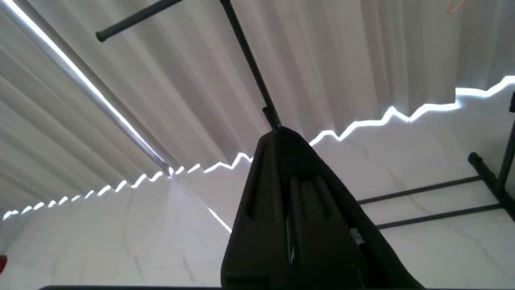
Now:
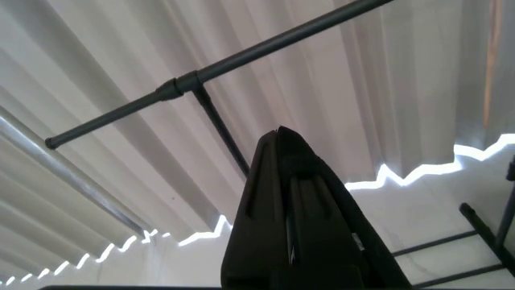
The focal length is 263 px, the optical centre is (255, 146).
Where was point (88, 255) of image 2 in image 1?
[125, 182]
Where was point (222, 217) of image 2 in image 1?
[240, 153]
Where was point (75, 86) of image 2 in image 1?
[119, 14]
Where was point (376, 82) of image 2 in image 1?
[387, 19]
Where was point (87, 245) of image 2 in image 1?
[125, 172]
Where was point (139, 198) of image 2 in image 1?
[168, 129]
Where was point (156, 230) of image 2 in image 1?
[181, 167]
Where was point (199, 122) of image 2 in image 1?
[222, 54]
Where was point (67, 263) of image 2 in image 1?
[108, 186]
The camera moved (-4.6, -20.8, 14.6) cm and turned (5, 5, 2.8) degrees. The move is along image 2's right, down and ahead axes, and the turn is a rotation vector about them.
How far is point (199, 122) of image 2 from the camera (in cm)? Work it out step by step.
Same point in image 1: (222, 54)
Lens distortion: small
With the camera's turn undone = (222, 54) rotated by (-5, -5, -2.8) degrees = (196, 80)
Parallax in y = 80 - 122 = -42 px
Pixels from centre = 80 - 146 = -66 px
Depth = (focal length * move down - pixels from centre * move ahead) / parallax = (263 * (-20.8) - (-66) * 14.6) / (-42) = (-5470.4 - (-963.6)) / (-42) = -4506.8 / (-42) = 107.3 cm
